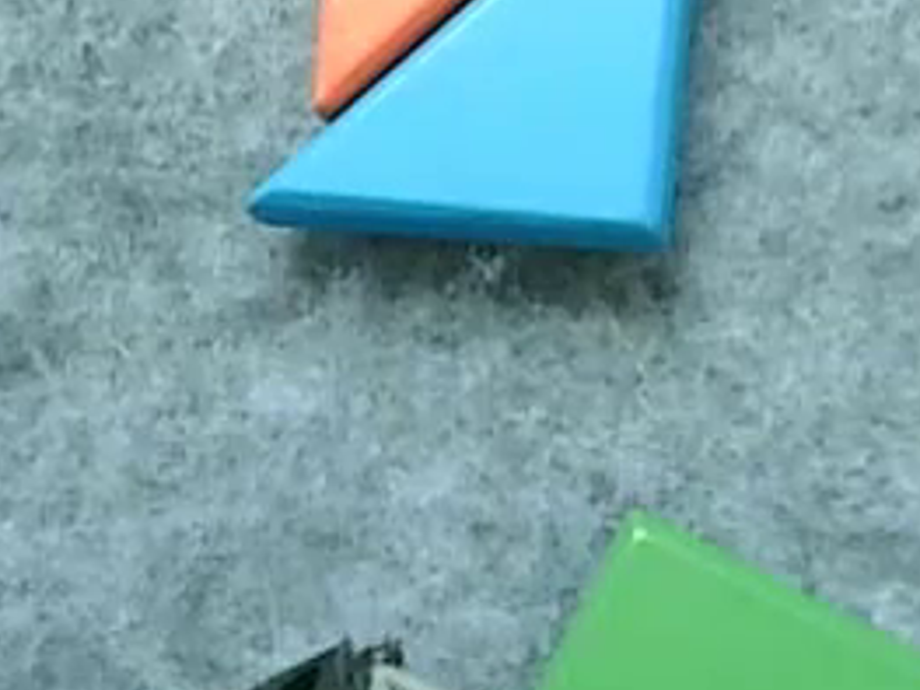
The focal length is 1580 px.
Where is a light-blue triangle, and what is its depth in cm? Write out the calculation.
Position in the image: (529, 120)
Opposite edges: (467, 4), (668, 232)
Apparent span = √((668 − 467)² + (232 − 4)²) = 304 px
Physical span ≈ 2.5 cm
Depth = focal length × physical span ÷ apparent span = 1580 × 2.5 ÷ 304 = 13.0 cm
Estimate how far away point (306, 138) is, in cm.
13.7
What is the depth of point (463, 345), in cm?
13.4
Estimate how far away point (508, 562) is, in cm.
13.2
